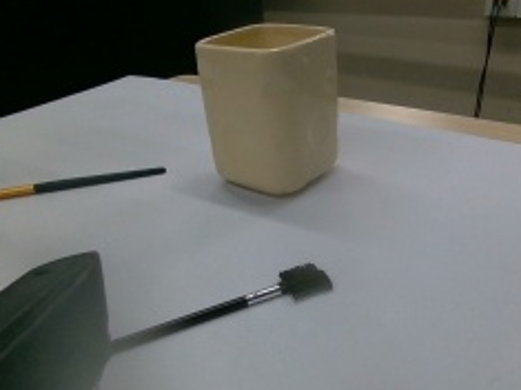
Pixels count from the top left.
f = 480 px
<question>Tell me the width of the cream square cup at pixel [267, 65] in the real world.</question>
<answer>3.9 in</answer>
